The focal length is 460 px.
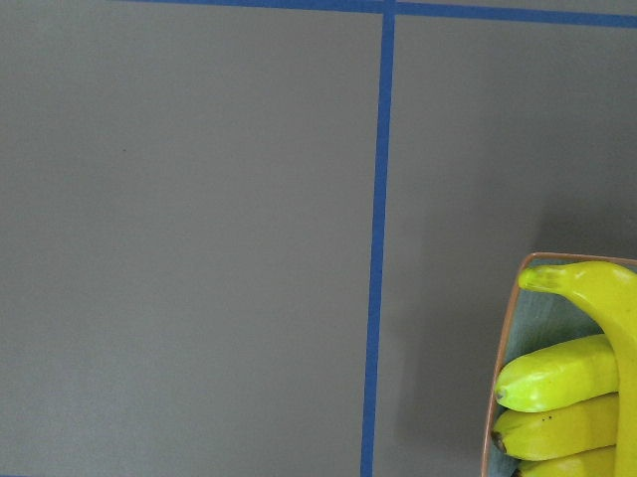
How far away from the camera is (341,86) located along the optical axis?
1.223ft

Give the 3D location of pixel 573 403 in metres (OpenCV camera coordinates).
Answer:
(0.173, 0.111, 0.313)

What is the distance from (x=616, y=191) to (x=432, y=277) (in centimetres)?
16.8

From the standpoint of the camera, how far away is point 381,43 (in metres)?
0.372

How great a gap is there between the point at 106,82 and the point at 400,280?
288mm

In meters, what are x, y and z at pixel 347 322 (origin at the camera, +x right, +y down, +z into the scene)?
(0.024, 0.068, 0.383)

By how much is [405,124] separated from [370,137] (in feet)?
0.099

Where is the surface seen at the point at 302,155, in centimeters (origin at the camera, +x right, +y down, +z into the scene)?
(-1.3, -6.9, 37.5)

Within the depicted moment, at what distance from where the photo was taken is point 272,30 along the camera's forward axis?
0.370 meters

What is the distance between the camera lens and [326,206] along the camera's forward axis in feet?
1.240

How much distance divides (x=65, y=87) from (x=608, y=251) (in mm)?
464

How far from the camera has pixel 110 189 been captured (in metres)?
0.375

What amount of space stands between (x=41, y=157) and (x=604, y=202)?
462 millimetres

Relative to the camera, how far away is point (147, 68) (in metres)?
0.370

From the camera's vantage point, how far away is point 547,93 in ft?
1.231

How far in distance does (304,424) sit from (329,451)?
32 mm

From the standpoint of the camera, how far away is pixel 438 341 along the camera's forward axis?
0.385 metres

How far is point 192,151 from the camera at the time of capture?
14.73 inches
